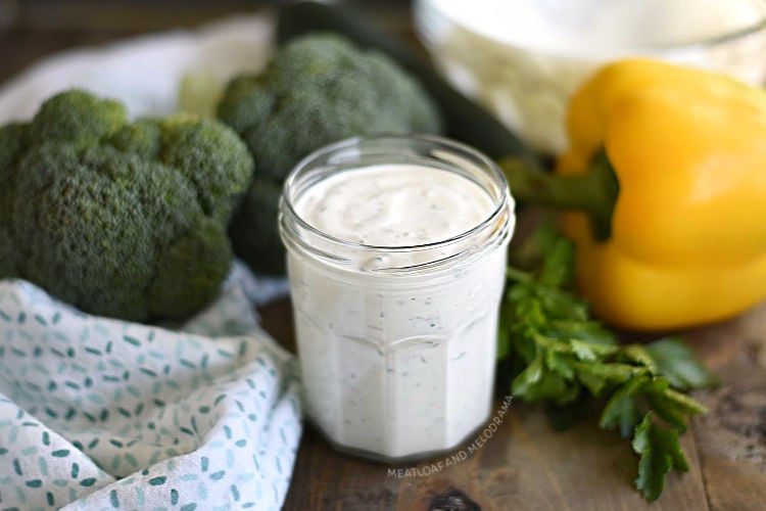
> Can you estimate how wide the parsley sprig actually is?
Looks like 4.8 centimeters.
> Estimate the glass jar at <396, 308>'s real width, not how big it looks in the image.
Roughly 7.0 centimeters.
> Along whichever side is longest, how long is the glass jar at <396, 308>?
My estimate is 11.0 centimeters.
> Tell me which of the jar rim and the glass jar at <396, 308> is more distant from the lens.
The jar rim sits farther back.
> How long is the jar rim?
I'd guess 8.0 centimeters.
